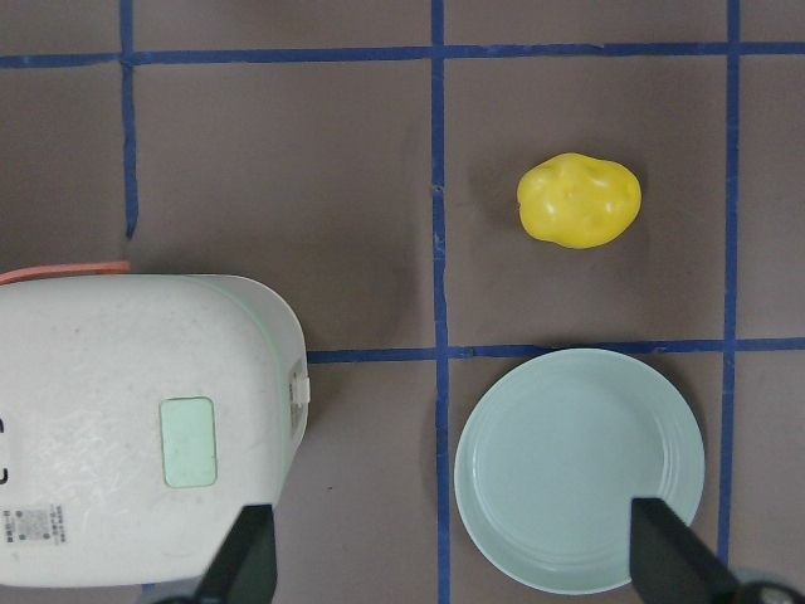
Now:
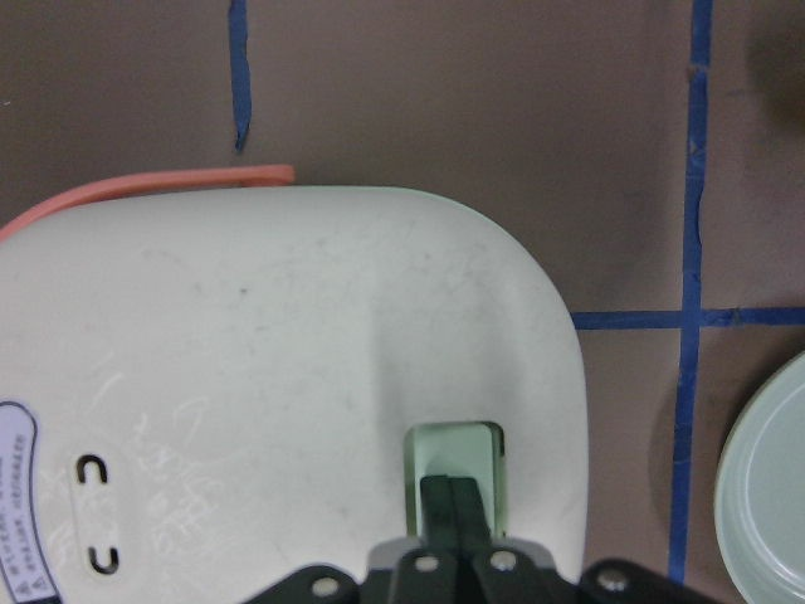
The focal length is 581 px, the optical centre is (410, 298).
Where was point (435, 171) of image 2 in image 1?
[264, 253]
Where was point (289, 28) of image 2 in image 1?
[165, 158]
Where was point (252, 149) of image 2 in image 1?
[137, 237]
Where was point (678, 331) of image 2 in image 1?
[434, 362]
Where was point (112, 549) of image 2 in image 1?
[4, 469]
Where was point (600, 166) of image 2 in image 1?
[375, 250]
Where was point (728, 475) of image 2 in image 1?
[468, 463]
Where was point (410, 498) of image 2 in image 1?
[162, 437]
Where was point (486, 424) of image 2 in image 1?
[203, 399]
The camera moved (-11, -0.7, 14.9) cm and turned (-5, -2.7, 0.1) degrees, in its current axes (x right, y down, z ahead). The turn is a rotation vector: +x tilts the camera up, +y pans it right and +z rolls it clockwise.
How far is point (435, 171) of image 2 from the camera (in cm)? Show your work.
Same point in image 1: (264, 253)
Lens distortion: small
With the camera's turn undone = (264, 253) rotated by (5, 2.7, -0.1) degrees = (291, 203)
Disparity in x = 291 - 435 = -144 px
Pixels from centre = 291 - 410 = -119 px
Depth = (focal length · move right - pixels from centre · move ahead) / disparity = (581 · (-11) - (-119) · 14.9) / (-144) = (-6391 - (-1773.1)) / (-144) = -4617.9 / (-144) = 32.1 cm
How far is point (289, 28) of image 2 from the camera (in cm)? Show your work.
Same point in image 1: (165, 158)
Lens distortion: small
With the camera's turn undone = (165, 158) rotated by (5, 2.7, -0.1) degrees = (191, 107)
Disparity in x = 191 - 289 = -98 px
Pixels from centre = 191 - 410 = -219 px
Depth = (focal length · move right - pixels from centre · move ahead) / disparity = (581 · (-11) - (-219) · 14.9) / (-98) = (-6391 - (-3263.1)) / (-98) = -3127.9 / (-98) = 31.9 cm
